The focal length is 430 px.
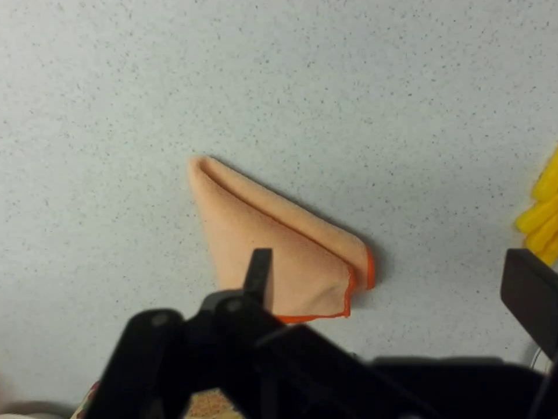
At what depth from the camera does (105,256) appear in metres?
0.409

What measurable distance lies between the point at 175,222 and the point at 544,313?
313 mm

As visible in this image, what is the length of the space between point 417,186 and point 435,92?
2.95 inches

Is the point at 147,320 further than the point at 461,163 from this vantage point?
No

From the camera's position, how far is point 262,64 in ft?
1.077

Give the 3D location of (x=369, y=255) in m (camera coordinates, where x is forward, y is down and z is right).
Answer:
(0.347, 0.038, 0.075)

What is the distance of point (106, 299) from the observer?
427 millimetres

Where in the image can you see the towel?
[277,244]

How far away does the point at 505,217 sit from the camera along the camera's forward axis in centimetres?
34.5

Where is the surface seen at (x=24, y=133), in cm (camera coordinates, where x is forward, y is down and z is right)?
(37.5, -6.5, -21.6)

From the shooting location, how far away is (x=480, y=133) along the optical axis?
32.4 centimetres

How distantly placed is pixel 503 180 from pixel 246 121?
21.2cm

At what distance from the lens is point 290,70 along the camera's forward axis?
0.327 meters

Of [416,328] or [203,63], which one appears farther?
[416,328]

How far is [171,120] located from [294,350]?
297 mm

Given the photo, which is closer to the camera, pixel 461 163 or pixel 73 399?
pixel 461 163

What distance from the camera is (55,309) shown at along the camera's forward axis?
0.440 metres

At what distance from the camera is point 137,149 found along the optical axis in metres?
0.367
